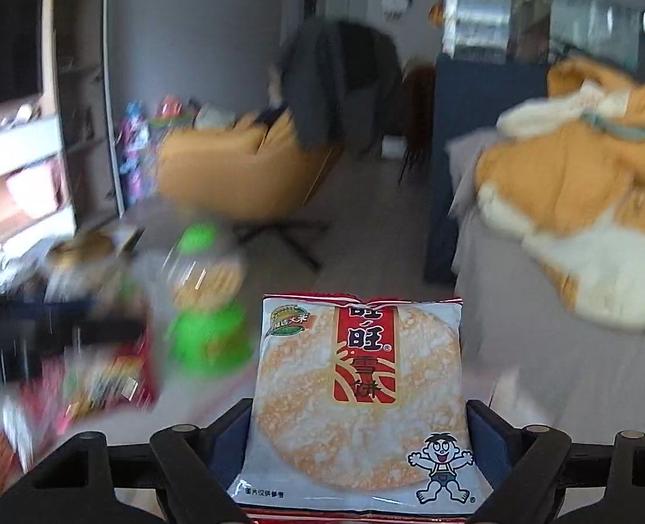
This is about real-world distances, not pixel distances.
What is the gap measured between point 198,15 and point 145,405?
383.9cm

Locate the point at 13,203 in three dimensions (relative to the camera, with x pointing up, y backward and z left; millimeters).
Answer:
(353, -1851, 1651)

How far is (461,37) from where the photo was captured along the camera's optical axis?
141.5 centimetres

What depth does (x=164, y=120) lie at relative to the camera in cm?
320.7

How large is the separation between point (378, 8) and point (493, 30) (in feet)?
12.743

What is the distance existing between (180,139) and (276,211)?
0.498 metres

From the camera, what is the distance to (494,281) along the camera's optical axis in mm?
816

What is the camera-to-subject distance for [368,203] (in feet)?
8.672

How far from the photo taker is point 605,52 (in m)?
1.287

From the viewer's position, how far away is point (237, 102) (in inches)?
162.04

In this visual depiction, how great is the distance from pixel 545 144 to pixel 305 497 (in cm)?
99.7

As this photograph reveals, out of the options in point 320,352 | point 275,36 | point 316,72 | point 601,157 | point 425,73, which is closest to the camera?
point 320,352

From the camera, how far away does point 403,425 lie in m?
0.114

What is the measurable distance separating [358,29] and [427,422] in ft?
4.796

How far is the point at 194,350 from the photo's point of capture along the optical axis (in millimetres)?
438

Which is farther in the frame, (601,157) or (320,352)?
(601,157)

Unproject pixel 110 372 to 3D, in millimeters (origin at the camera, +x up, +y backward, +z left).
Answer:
(-108, -397, 222)

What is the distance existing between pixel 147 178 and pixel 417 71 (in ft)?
6.568

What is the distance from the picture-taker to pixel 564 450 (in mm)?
70

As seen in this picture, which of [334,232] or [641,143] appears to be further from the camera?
[334,232]

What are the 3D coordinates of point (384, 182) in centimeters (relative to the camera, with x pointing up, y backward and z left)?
(58.3, -306.8, -44.2)

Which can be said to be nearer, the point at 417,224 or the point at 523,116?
the point at 523,116

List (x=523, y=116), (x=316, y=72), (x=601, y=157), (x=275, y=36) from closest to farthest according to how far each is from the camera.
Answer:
1. (x=601, y=157)
2. (x=523, y=116)
3. (x=316, y=72)
4. (x=275, y=36)
